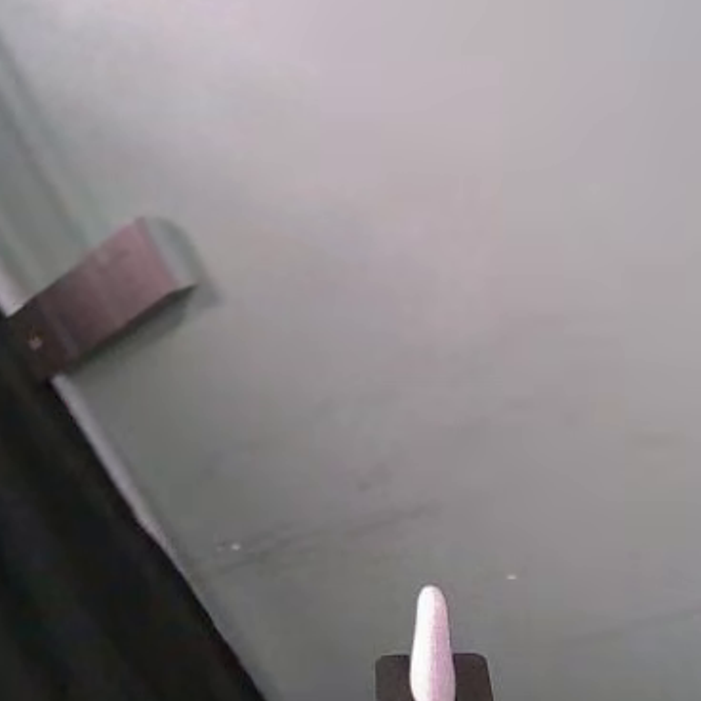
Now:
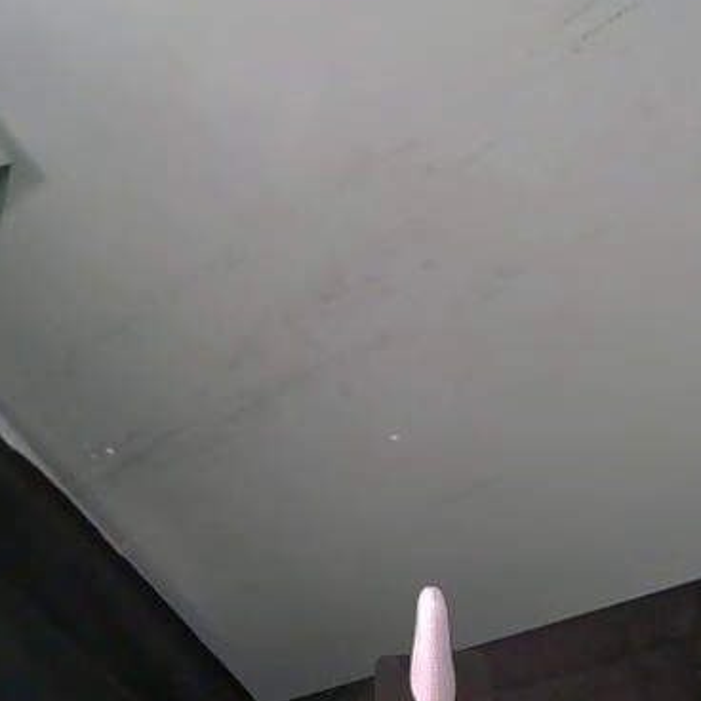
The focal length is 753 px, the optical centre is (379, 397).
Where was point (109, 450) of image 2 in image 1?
[235, 546]
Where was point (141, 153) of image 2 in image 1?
[313, 292]
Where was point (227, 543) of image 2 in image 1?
[329, 651]
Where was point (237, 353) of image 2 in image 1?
[369, 477]
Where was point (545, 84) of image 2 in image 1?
[699, 282]
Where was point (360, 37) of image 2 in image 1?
[530, 221]
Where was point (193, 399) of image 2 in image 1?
[321, 512]
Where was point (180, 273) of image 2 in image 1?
[329, 399]
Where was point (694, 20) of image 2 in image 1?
out of view
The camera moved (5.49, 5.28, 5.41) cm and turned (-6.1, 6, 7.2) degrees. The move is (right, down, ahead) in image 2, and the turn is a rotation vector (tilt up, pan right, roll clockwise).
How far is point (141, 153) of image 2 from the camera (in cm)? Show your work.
Same point in image 1: (313, 292)
Lens distortion: small
With the camera's turn undone = (313, 292) rotated by (6.1, -6, -7.2) degrees = (212, 221)
Disparity in x = 212 − 141 = 71 px
Pixels from centre = 212 − 379 = -167 px
Depth = (focal length × move right − pixels from centre × move ahead) ÷ disparity = (753 × 5.49 − (-167) × 5.41) ÷ 71 = (4133.97 − (-903.47)) ÷ 71 = 5037.44 ÷ 71 = 70.9 cm
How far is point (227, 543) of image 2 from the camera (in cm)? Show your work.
Same point in image 1: (329, 651)
Lens distortion: small
With the camera's turn undone = (329, 651) rotated by (6.1, -6, -7.2) degrees = (279, 576)
Disparity in x = 279 − 227 = 52 px
Pixels from centre = 279 − 379 = -100 px
Depth = (focal length × move right − pixels from centre × move ahead) ÷ disparity = (753 × 5.49 − (-100) × 5.41) ÷ 52 = (4133.97 − (-541)) ÷ 52 = 4674.97 ÷ 52 = 89.9 cm
